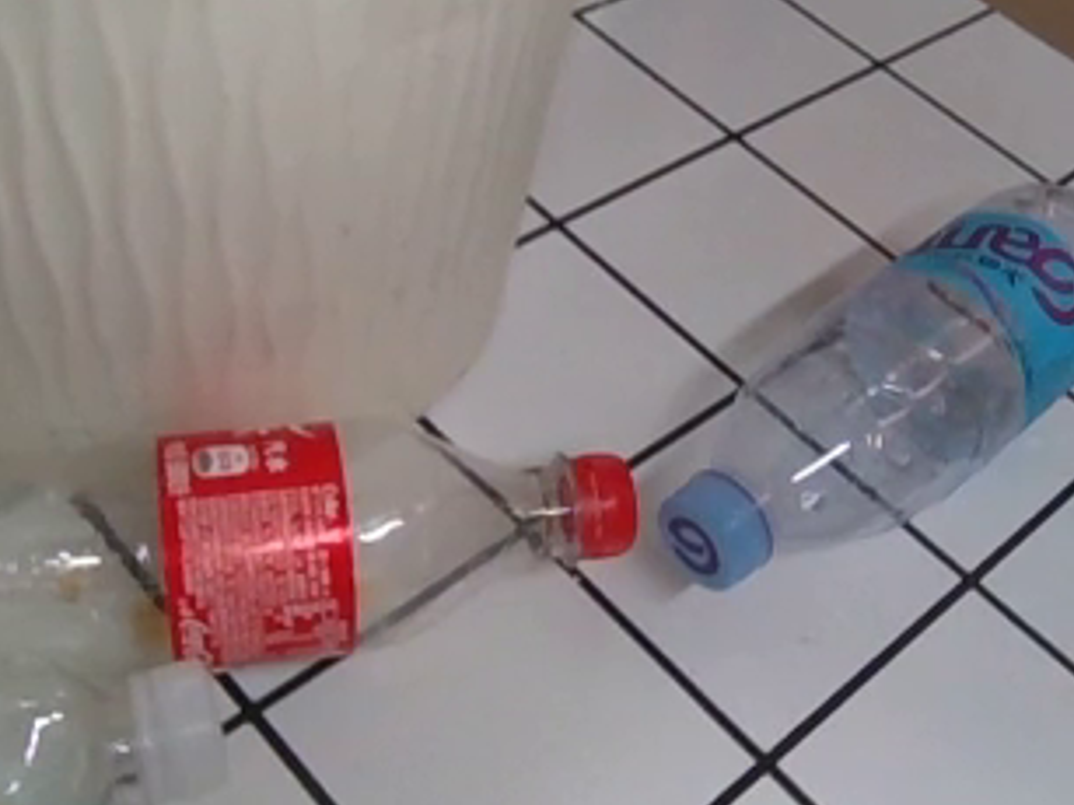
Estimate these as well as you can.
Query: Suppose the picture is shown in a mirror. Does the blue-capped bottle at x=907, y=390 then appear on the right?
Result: no
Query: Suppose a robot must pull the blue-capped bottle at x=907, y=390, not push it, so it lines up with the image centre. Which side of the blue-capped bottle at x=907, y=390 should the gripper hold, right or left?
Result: left
